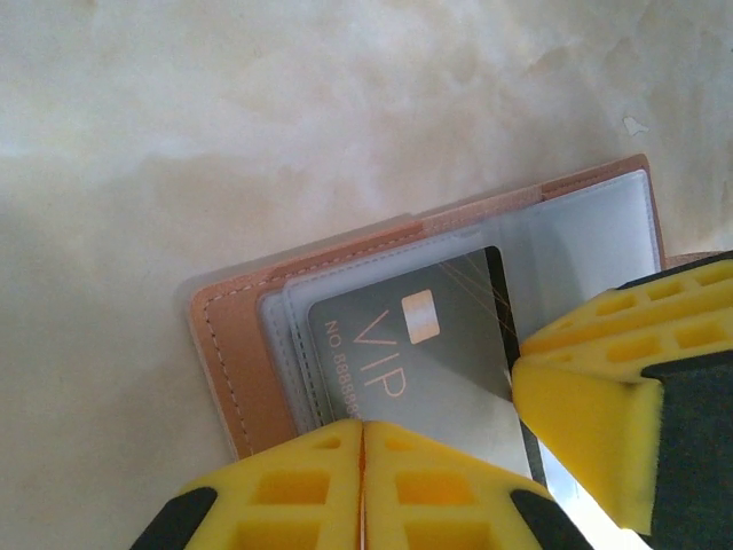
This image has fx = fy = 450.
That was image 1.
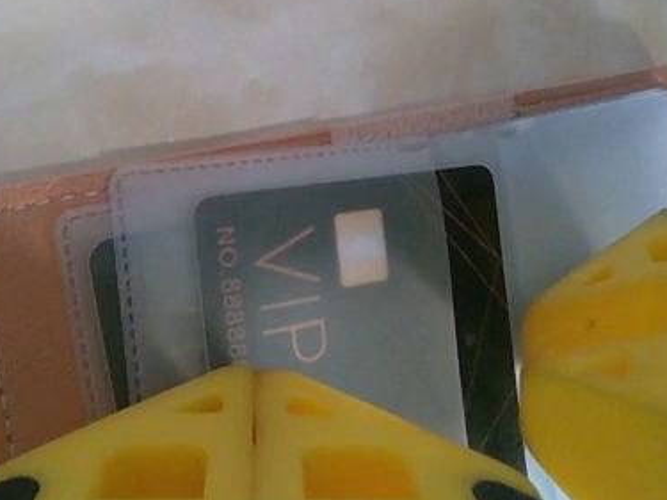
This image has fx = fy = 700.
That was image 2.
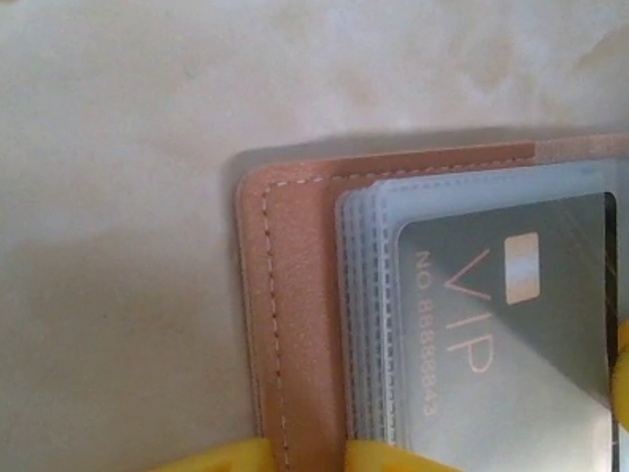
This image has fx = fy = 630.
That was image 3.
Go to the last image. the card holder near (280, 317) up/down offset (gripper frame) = Up: 2 centimetres.
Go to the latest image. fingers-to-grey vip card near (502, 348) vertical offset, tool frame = Up: 1 centimetre.
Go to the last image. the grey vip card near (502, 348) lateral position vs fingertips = Right: 3 centimetres.
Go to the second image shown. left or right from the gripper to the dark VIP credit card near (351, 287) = Right.
